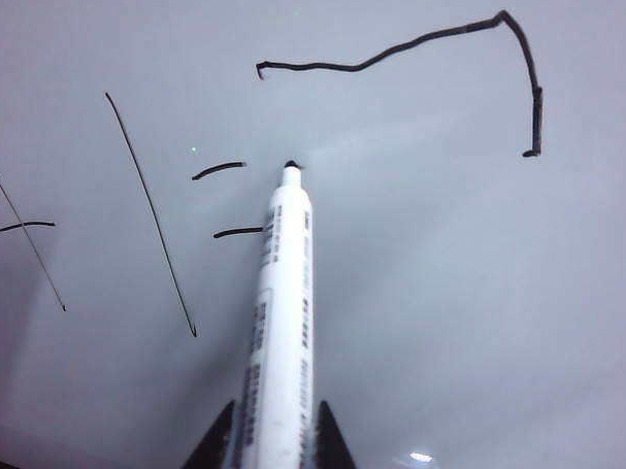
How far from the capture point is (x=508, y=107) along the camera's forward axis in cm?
13.1

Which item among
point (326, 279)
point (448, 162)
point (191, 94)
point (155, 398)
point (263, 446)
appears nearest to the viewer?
point (263, 446)

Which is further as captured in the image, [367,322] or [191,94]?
[367,322]

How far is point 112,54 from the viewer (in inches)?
6.85

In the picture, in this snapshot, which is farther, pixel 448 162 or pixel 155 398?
pixel 155 398

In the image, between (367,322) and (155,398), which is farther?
(155,398)

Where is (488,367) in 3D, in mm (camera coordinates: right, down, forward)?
(68, 52, 182)

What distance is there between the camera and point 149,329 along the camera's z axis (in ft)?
0.854

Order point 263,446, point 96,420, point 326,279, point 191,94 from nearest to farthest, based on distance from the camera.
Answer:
1. point 263,446
2. point 191,94
3. point 326,279
4. point 96,420

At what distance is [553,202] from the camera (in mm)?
140

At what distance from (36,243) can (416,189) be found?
21.4 cm

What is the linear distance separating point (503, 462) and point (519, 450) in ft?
0.037

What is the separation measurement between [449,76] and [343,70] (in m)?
0.032

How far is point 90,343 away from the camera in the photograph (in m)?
0.295

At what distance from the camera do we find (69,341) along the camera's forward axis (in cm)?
30.4

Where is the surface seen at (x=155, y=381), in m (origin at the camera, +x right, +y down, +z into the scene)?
(-0.095, 0.088, 0.286)

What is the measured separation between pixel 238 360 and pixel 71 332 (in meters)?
0.124

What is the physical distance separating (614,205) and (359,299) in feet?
0.310

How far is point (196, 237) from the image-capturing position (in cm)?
20.8

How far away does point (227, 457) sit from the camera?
7.7 cm

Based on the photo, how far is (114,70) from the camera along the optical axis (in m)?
0.177

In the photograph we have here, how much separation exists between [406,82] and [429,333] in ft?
0.321

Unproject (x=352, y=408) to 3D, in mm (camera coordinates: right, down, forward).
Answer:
(19, 84, 228)
